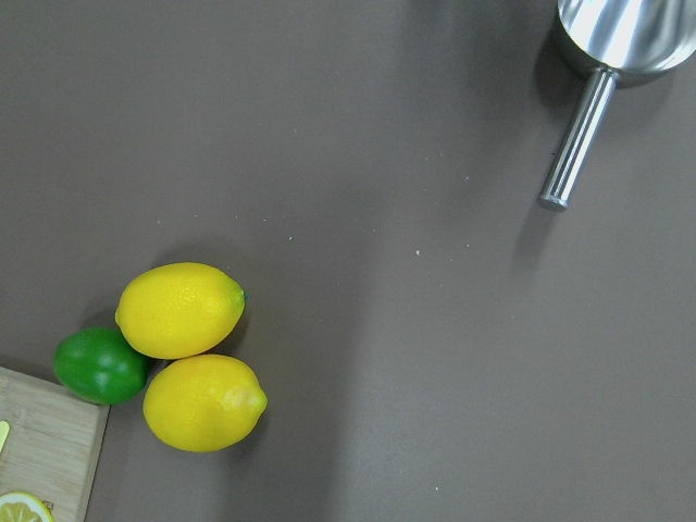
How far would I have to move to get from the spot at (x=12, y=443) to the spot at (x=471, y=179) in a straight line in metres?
0.411 meters
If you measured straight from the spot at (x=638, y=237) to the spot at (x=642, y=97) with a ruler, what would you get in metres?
0.100 meters
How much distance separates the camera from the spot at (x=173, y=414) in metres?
0.334 meters
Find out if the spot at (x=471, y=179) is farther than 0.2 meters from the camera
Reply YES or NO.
YES
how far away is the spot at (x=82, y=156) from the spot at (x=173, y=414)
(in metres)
0.223 meters
